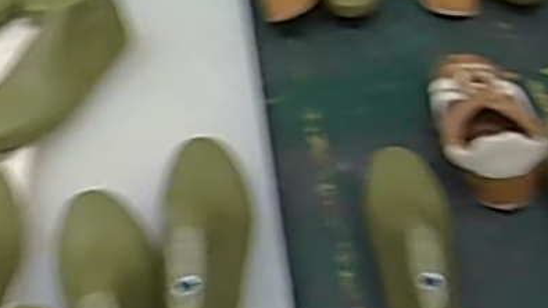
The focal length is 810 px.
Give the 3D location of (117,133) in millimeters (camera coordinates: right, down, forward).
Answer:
(-168, -22, 880)

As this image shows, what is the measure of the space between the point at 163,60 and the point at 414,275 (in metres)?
0.406

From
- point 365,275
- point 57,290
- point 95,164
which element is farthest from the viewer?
point 95,164

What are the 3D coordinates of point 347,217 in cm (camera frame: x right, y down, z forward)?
(7.3, 6.2, 79.8)

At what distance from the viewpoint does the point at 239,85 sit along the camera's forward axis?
0.888 m

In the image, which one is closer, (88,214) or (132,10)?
(88,214)

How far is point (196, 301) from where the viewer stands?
0.578 meters

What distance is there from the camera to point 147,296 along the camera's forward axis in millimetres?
655

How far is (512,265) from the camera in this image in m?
0.742

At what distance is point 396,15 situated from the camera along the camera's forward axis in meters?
1.051

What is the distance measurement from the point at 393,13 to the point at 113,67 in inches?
14.84

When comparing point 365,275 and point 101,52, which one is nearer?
point 365,275

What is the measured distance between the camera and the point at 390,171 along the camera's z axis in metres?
0.799

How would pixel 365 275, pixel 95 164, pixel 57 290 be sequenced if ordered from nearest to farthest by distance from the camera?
pixel 57 290, pixel 365 275, pixel 95 164

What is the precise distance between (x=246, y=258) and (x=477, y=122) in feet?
1.016

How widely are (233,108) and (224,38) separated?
89 mm

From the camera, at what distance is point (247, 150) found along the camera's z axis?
841 millimetres

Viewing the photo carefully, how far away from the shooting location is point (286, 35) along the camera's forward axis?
1.023 m

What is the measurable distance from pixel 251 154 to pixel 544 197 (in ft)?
0.985

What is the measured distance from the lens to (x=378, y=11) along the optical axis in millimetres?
1054

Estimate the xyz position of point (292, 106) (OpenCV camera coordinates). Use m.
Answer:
(0.021, -0.054, 0.921)

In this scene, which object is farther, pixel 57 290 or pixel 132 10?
pixel 132 10
